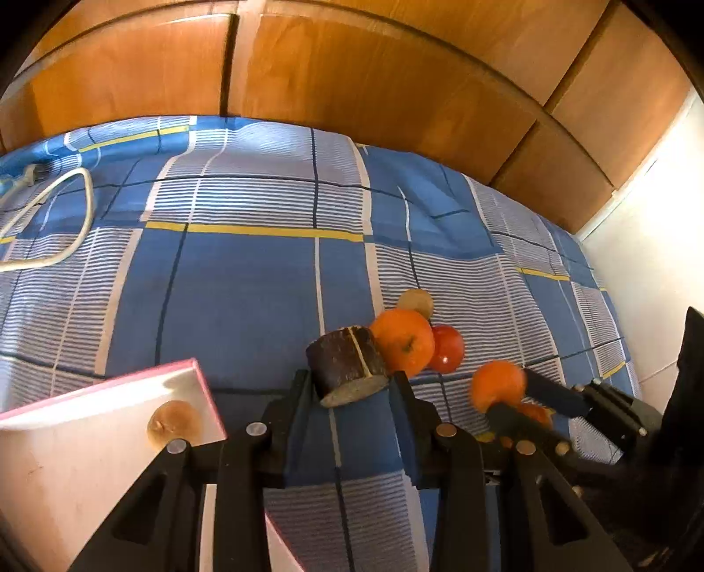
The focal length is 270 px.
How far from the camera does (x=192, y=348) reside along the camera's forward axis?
0.126 metres

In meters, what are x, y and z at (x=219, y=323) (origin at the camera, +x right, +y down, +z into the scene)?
(-0.072, 0.009, 0.138)

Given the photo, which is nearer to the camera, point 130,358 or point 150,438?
point 150,438

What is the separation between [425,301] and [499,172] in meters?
0.323

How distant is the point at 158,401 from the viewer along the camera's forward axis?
0.099 metres

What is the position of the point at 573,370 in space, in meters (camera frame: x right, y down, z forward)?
(0.250, 0.071, 0.219)

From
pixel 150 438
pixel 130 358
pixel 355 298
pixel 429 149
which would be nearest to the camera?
pixel 150 438

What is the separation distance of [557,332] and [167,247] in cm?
37.0

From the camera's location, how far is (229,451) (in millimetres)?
65

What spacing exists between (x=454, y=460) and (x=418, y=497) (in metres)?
0.087

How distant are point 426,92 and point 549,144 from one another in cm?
23.1

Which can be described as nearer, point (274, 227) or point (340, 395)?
point (340, 395)

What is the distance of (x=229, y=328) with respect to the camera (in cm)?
13.9

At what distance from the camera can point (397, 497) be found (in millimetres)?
119

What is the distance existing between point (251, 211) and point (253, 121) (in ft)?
0.439

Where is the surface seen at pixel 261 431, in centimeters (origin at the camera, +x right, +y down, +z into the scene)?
(-2.8, 4.0, 7.6)

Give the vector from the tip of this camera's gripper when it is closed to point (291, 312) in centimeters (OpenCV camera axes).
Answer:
(-3.4, -3.1, 2.5)

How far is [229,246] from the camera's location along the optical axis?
6.38 inches

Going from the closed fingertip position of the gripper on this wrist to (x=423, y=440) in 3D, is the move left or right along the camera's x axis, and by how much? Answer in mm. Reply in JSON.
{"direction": "right", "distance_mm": 23}

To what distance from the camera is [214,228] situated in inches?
6.45

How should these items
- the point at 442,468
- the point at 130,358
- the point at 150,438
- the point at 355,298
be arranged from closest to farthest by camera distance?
the point at 442,468 < the point at 150,438 < the point at 130,358 < the point at 355,298

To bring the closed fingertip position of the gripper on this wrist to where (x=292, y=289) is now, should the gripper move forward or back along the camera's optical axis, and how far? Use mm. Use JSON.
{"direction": "forward", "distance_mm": 33}

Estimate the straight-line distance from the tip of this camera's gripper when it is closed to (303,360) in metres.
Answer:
0.029

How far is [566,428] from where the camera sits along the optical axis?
6.48 inches

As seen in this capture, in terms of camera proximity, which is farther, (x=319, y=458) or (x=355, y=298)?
(x=355, y=298)

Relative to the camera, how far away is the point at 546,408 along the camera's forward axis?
143mm

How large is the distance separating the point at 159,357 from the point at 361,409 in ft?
0.373
